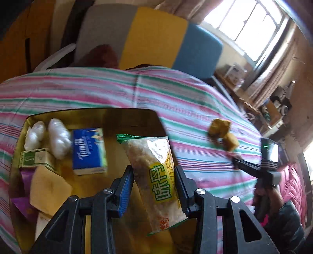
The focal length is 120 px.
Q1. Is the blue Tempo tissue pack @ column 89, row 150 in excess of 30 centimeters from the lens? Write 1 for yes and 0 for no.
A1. 0

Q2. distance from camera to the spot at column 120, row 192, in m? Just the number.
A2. 0.08

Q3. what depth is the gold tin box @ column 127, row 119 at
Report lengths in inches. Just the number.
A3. 9

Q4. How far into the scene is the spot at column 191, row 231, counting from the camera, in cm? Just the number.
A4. 13

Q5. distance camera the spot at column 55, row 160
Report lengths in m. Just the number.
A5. 0.15

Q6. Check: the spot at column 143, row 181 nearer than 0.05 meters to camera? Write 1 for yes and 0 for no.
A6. 0

